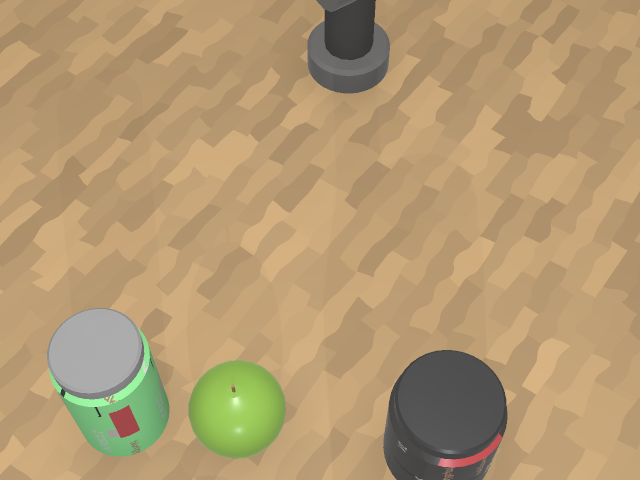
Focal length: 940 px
Operator: Who's farther from the camera here, point x=137, y=338 or point x=168, y=63?
A. point x=137, y=338
B. point x=168, y=63
Robot: B
Operator: Find the depth of point x=13, y=390.
A. 0.81 m
B. 0.42 m
Robot: A
Operator: What depth does the camera see the jar at x=444, y=418 at?
A. 0.33 m
B. 0.68 m
Robot: B
Operator: What is the depth value of point x=166, y=362?
A. 1.78 m
B. 0.82 m
C. 1.21 m
D. 2.62 m
Robot: B
Operator: From where this photo was taken, how far away is point x=49, y=230?
A. 0.90 m
B. 1.69 m
C. 3.19 m
Robot: A
